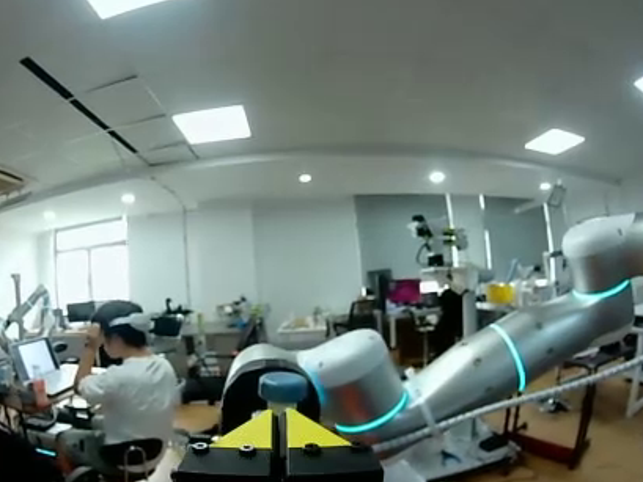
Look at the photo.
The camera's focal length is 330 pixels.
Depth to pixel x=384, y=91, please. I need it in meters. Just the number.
2.47
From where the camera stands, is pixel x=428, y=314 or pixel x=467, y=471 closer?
pixel x=467, y=471
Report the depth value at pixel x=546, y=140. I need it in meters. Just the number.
3.15
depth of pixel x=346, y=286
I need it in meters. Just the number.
5.05
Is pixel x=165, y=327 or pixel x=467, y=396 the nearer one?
pixel x=467, y=396
